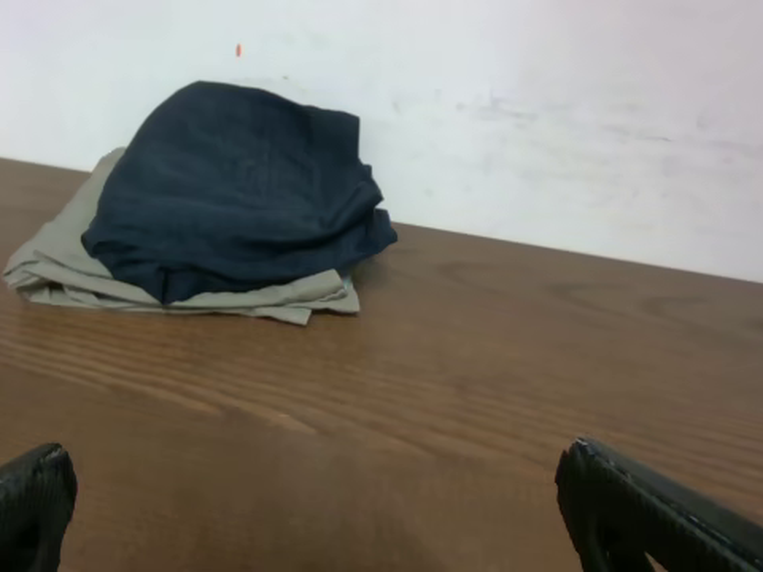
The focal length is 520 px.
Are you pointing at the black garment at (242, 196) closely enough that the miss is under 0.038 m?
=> No
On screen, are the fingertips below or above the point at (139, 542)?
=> Above
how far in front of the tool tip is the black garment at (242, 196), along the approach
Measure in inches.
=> 14.2 in
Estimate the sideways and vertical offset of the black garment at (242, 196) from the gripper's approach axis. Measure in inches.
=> Left by 2.6 in and down by 2.0 in
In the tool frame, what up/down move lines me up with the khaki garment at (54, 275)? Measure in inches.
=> Down by 3.6 in
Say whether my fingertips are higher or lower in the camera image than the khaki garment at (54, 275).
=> Lower
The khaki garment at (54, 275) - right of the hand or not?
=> No
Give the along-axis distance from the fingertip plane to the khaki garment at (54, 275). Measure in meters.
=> 0.286 m
